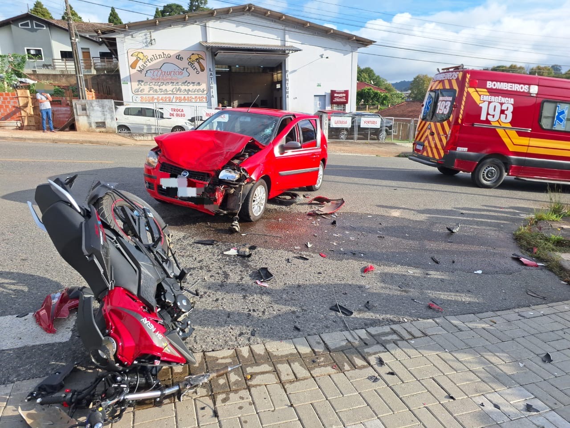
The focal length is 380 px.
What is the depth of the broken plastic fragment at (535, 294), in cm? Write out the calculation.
Edges: (525, 291), (545, 299)
Real size ≈ 26.4 cm
Apparent size = √((545 - 525)² + (299 - 291)²) = 22 px
Depth = focal length × real size / apparent size = 380 × 26.4 / 22 = 456.0 cm
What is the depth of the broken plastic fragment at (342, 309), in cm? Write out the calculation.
Edges: (331, 306), (352, 314)
Real size ≈ 23.9 cm
Apparent size = √((352 - 331)² + (314 - 306)²) = 22 px
Depth = focal length × real size / apparent size = 380 × 23.9 / 22 = 412.8 cm
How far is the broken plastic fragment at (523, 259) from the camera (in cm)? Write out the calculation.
Edges: (511, 255), (538, 266)
Real size ≈ 43.1 cm
Apparent size = √((538 - 511)² + (266 - 255)²) = 29 px
Depth = focal length × real size / apparent size = 380 × 43.1 / 29 = 564.8 cm
